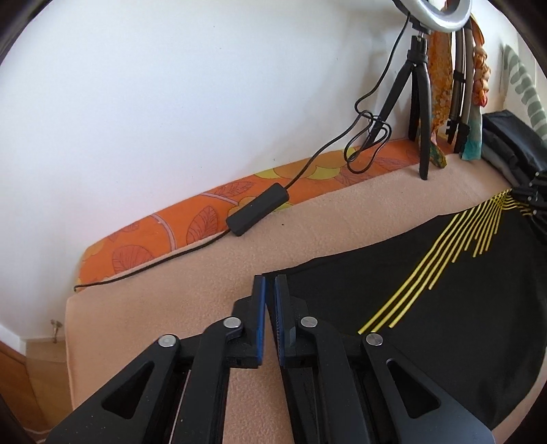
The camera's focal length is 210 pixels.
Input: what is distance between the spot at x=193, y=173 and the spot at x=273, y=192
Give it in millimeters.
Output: I'd say 114 mm.
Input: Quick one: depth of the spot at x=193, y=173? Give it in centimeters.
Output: Maybe 25.4 cm.
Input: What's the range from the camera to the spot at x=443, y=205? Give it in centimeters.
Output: 19.5 cm.
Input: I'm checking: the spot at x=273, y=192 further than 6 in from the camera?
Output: yes
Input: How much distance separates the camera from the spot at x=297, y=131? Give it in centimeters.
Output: It's roughly 25.7 cm from the lens.
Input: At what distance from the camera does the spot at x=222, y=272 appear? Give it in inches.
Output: 7.3 in from the camera.
